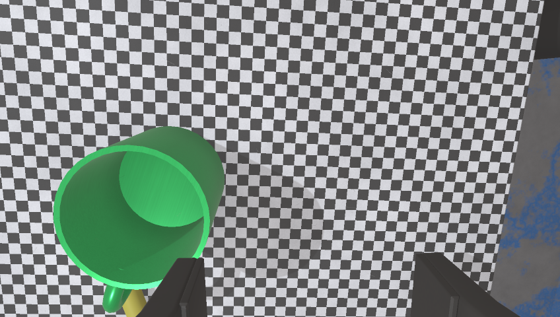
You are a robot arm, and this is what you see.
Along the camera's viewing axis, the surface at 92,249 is 198 millimetres out.
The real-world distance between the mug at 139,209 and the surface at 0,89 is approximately 123 millimetres.
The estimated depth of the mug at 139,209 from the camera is 262 millimetres.
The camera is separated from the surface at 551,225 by 1124 millimetres.
